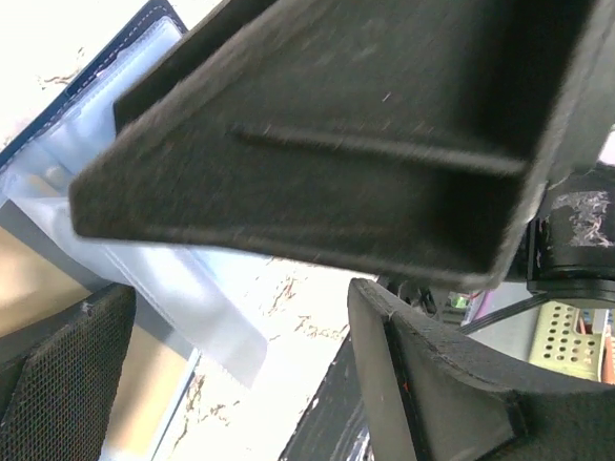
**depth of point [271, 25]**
7 cm

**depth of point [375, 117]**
8 cm

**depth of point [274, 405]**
22 cm

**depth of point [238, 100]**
7 cm

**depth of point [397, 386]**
10 cm

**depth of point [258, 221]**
9 cm

